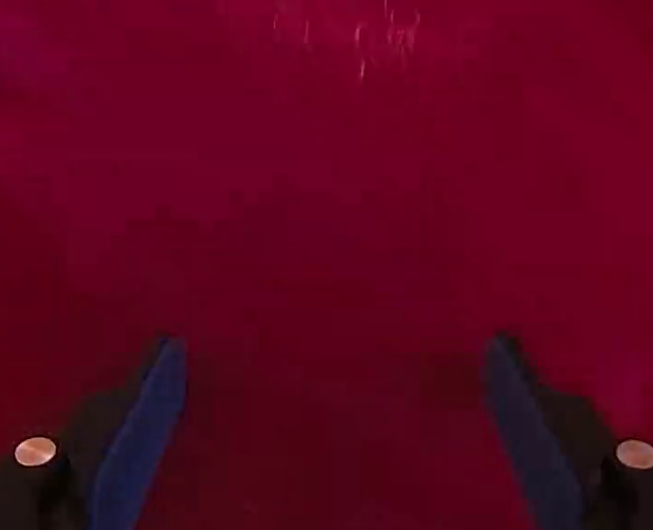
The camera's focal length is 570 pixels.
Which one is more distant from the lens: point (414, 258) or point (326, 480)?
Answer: Point (414, 258)
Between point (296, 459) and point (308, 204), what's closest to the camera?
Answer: Point (296, 459)
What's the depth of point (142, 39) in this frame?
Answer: ~16.5 cm
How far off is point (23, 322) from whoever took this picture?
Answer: ~12.0 cm
